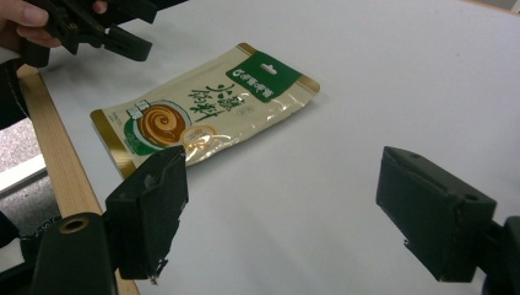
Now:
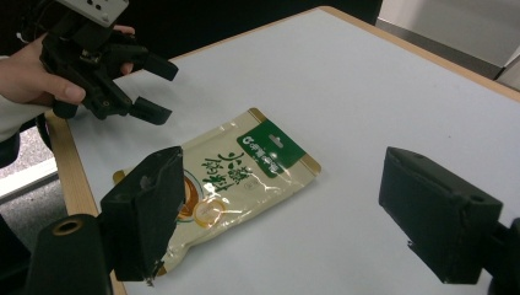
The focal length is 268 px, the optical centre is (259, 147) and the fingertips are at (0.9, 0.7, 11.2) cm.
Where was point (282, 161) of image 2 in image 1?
[276, 86]
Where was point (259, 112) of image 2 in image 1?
[248, 46]
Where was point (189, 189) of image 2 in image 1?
[175, 118]
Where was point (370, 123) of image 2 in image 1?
[369, 49]
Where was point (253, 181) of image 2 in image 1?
[245, 107]
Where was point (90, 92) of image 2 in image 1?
[53, 14]
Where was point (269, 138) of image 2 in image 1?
[261, 67]
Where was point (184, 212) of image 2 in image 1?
[169, 138]
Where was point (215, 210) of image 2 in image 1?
[205, 135]
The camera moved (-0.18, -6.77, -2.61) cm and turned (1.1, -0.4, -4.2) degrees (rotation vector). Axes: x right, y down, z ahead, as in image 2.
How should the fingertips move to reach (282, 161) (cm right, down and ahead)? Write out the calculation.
Match in image 1: (276, 86)
Lens distortion: small
Corrected for the turn = (276, 86) rotated by (-1.1, 0.4, 4.2) degrees = (282, 93)
Parallax in y = 93 - 161 = -68 px
Pixels from centre = 93 - 147 = -54 px
Depth = (focal length · move down - pixels from centre · move ahead) / parallax = (268 · (-6.77) - (-54) · (-2.61)) / (-68) = (-1814.36 - 140.94) / (-68) = -1955.3 / (-68) = 28.8 cm
Right of the camera = (x - centre x) · depth / focal length = (282 - 259) · 28.8 / 268 = 2.5 cm
Down from the camera = (y - centre y) · depth / focal length = (161 - 147) · 28.8 / 268 = 1.5 cm
Offset = (right, down, depth) - fingertips = (2.5, 1.5, 28.8) - (0.9, 0.7, 11.2) = (1.6, 0.8, 17.6) cm
If I closed now, would that point be between the fingertips? no
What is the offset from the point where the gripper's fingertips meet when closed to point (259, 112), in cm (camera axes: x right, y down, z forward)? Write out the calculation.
Match in image 1: (248, 46)
Lens distortion: small
Corrected for the turn = (248, 46) rotated by (-1.1, 0.4, 4.2) degrees = (257, 51)
Parallax in y = 51 - 112 = -61 px
Pixels from centre = 51 - 147 = -96 px
Depth = (focal length · move down - pixels from centre · move ahead) / parallax = (268 · (-6.77) - (-96) · (-2.61)) / (-61) = (-1814.36 - 250.56) / (-61) = -2064.92 / (-61) = 33.9 cm
Right of the camera = (x - centre x) · depth / focal length = (259 - 259) · 33.9 / 268 = 0.0 cm
Down from the camera = (y - centre y) · depth / focal length = (112 - 147) · 33.9 / 268 = -4.4 cm
Offset = (right, down, depth) - fingertips = (0.0, -4.4, 33.9) - (0.9, 0.7, 11.2) = (-0.9, -5.1, 22.7) cm
If I closed now, would that point be between the fingertips? no
